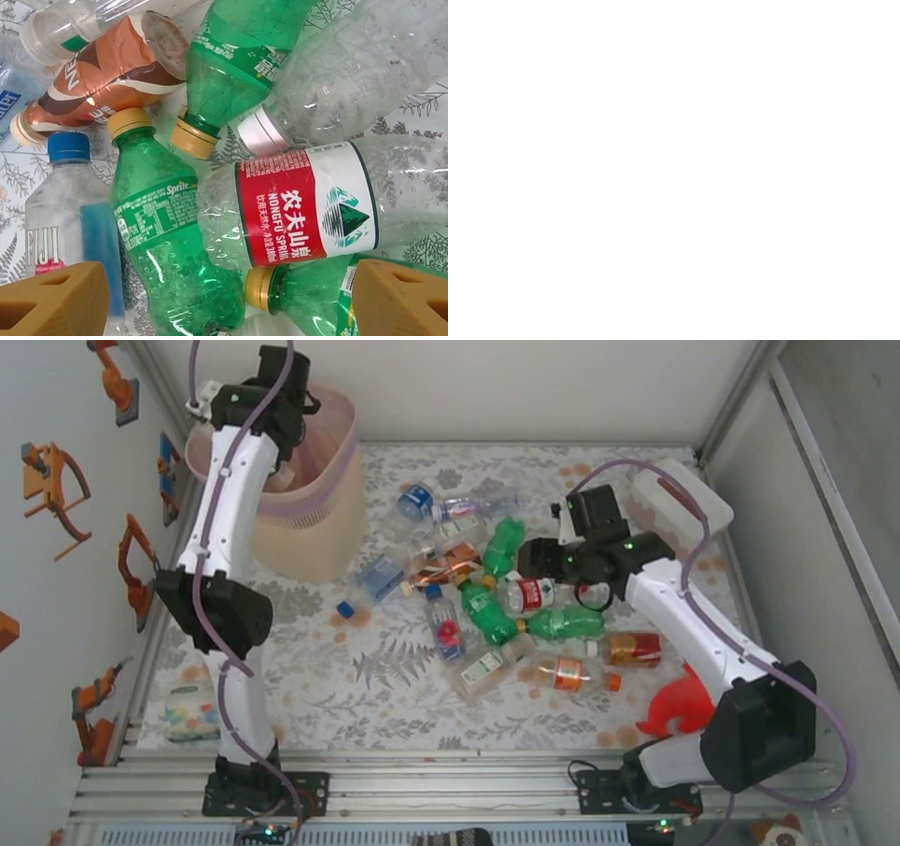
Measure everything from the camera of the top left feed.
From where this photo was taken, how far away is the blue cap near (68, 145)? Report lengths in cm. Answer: Estimated at 27.3 centimeters.
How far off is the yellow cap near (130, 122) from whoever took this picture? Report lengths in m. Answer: The depth is 0.253 meters.
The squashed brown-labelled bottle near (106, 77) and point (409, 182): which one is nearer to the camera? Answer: Closer: point (409, 182)
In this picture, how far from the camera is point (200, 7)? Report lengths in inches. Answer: 10.8 inches, roughly.
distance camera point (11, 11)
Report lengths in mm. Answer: The depth is 354 millimeters.
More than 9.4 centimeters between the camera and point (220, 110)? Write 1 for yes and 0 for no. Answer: 1
